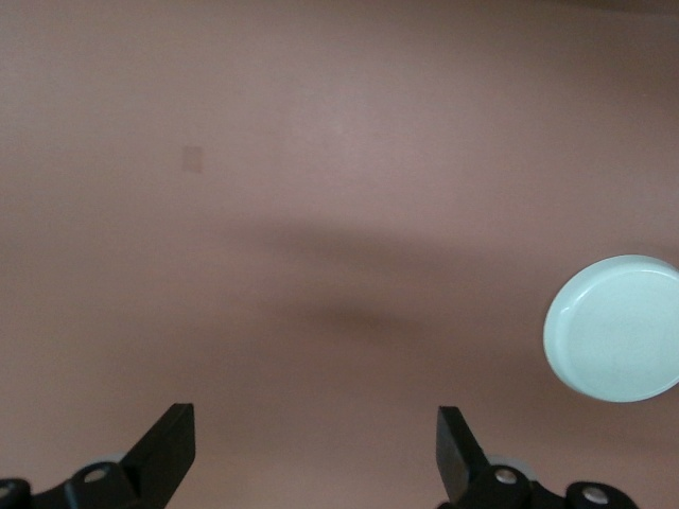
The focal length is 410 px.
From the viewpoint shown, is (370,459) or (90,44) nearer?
(90,44)

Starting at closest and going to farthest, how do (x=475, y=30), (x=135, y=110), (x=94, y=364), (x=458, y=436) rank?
(x=458, y=436) < (x=475, y=30) < (x=135, y=110) < (x=94, y=364)

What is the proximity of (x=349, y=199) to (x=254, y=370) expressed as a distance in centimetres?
24.4

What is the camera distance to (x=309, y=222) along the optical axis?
47.4 cm

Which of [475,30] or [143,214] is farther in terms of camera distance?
[143,214]

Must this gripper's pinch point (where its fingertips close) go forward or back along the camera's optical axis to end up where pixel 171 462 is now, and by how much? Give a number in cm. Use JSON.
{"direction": "back", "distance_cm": 3.5}

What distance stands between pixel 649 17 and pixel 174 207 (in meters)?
0.55

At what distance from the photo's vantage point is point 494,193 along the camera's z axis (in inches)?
18.07

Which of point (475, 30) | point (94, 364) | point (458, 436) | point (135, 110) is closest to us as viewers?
point (458, 436)

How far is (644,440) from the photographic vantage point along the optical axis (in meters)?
0.51

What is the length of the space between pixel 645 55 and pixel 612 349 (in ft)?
1.05

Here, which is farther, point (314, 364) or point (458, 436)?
point (314, 364)

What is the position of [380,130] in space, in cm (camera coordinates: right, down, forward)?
(4.1, -14.1, 45.1)

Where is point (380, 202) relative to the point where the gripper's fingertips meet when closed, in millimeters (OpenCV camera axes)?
(53, -127, 302)

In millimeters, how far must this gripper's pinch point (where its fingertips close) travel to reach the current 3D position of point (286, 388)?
374

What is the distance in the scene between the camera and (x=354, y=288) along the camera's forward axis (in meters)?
0.49

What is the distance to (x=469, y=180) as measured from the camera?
1.501 feet

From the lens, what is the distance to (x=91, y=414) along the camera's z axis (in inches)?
21.20

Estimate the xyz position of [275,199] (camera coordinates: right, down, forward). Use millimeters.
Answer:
(-77, -68, 471)

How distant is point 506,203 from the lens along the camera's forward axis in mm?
461

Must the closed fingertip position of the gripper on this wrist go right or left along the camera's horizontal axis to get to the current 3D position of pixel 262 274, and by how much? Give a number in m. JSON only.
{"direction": "left", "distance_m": 0.085}

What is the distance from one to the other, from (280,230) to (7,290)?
354 mm

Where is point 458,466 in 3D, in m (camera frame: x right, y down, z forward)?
(0.034, 0.061, 0.120)

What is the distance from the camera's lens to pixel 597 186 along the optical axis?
452 millimetres

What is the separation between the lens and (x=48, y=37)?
44.5 centimetres

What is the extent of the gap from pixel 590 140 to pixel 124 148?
0.52 metres

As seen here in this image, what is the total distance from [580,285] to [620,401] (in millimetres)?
151
